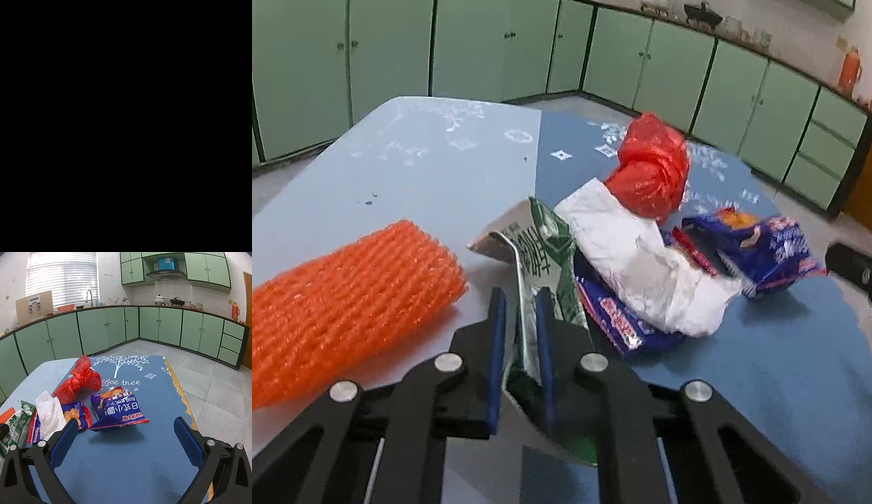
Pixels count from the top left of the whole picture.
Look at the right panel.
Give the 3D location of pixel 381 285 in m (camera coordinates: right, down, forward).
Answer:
(-0.079, 0.016, 0.133)

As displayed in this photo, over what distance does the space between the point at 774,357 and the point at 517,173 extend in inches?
10.32

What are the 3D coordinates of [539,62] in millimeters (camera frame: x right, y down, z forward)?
(-123, -1205, 1913)

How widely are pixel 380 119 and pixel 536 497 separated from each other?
411 mm

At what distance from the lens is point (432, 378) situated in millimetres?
71

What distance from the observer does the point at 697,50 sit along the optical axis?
1786mm

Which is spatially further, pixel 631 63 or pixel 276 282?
pixel 631 63

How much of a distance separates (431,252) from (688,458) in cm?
14.5

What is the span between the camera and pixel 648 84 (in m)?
2.110

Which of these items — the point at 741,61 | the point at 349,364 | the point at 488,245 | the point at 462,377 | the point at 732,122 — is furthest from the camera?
the point at 732,122

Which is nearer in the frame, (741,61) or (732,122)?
(741,61)

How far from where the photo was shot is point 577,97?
95.78 inches

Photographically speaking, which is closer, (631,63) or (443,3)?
(443,3)

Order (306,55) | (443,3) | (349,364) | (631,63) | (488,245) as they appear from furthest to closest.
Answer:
(631,63) > (443,3) > (306,55) > (488,245) > (349,364)

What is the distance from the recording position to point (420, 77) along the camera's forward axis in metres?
1.348

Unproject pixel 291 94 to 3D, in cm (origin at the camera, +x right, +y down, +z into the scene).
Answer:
(-104.1, -59.2, 89.4)

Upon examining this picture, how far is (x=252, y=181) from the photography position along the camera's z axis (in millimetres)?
925

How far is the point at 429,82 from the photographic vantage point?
140.6 centimetres

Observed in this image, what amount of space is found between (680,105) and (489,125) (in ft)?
6.794

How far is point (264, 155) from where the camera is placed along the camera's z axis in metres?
0.924

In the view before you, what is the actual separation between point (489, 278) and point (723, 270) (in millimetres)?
180

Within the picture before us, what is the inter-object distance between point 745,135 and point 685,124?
438 mm

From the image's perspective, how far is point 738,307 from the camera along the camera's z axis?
222mm
